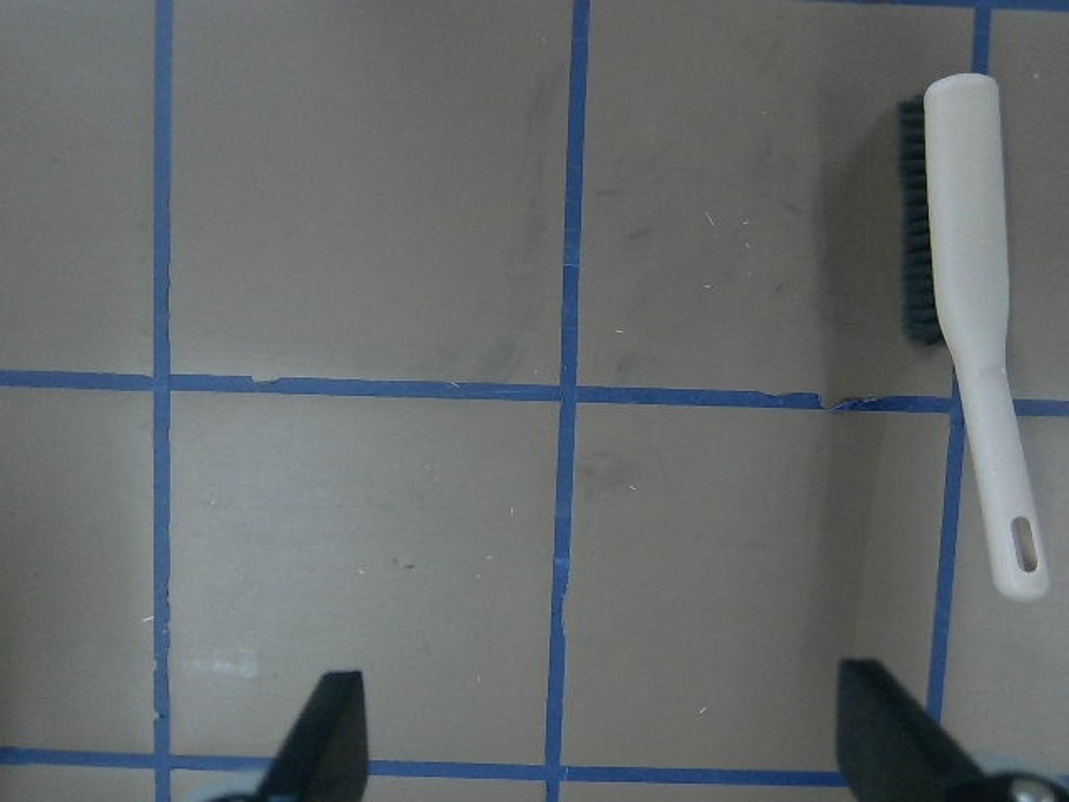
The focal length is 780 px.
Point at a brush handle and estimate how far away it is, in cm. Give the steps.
Position in the image: (962, 126)
Endpoints: (954, 75), (1008, 595)
Size in pixels = √((1008 - 954)² + (595 - 75)²) = 523 px
Actual size ≈ 27.1 cm
Distance from the camera = focal length · actual size / size in pixels = 780 · 27.1 / 523 = 40.4 cm
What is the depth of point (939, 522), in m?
0.474
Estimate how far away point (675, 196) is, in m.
0.455
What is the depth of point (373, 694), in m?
0.482
